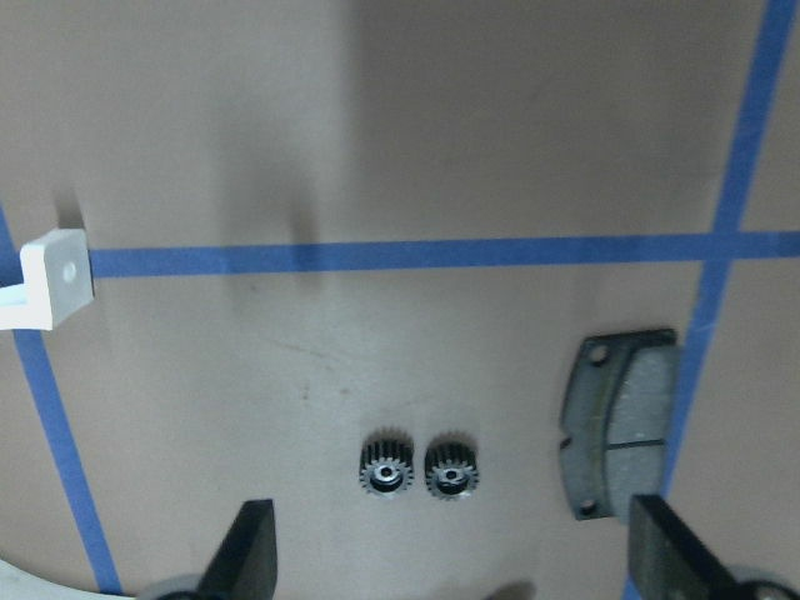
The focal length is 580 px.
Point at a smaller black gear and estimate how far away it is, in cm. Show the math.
Location: (451, 468)
Opposite edges: (451, 441), (451, 499)
Span in the image = 499 - 441 = 58 px
Actual span ~ 2.3 cm
Distance = focal length * actual span / span in the image = 580 * 2.3 / 58 = 23.0 cm
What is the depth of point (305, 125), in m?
0.177
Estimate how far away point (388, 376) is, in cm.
21.8
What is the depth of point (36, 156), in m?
0.177
